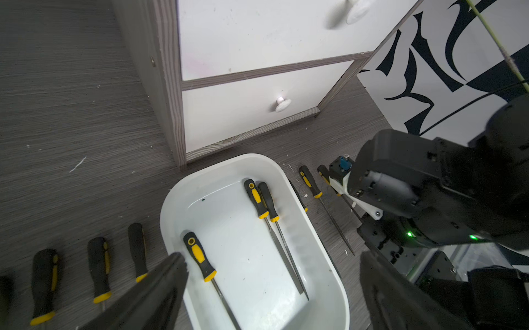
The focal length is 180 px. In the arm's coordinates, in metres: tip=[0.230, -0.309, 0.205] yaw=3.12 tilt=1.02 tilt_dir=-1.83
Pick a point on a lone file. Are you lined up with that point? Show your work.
Lone file: at (199, 257)
Going straight down, the gripper lands at: (219, 266)
Gap right in the image ≈ -0.027 m
Gap up in the image ≈ 0.008 m
Image right, in the arm's axes = (cos(yaw), sin(yaw)) = (cos(3.12), sin(3.12)) = (-1.000, 0.022)
Image up, in the arm's axes = (-sin(yaw), cos(yaw)) = (-0.022, -1.000)
Move = gap right * image right + gap up * image up = -0.027 * (-1.000, 0.022) + 0.008 * (-0.022, -1.000) = (0.027, -0.009) m
Goal = tip + move = (0.230, -0.309) + (0.027, -0.009) = (0.257, -0.318) m
Distance to move = sqrt(0.027^2 + (-0.009)^2) = 0.028 m
Lined up (within 0.02 m)? 0.028 >= 0.02, so no
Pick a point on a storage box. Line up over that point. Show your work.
Storage box: at (166, 217)
Going straight down, the gripper lands at: (219, 266)
Gap right in the image ≈ -0.069 m
Gap up in the image ≈ 0.043 m
Image right, in the arm's axes = (cos(yaw), sin(yaw)) = (cos(3.12), sin(3.12)) = (-1.000, 0.022)
Image up, in the arm's axes = (-sin(yaw), cos(yaw)) = (-0.022, -1.000)
Move = gap right * image right + gap up * image up = -0.069 * (-1.000, 0.022) + 0.043 * (-0.022, -1.000) = (0.068, -0.045) m
Goal = tip + move = (0.230, -0.309) + (0.068, -0.045) = (0.298, -0.354) m
Distance to move = sqrt(0.068^2 + (-0.045)^2) = 0.082 m
Lined up to begin with (within 0.02 m)? 0.082 >= 0.02, so no
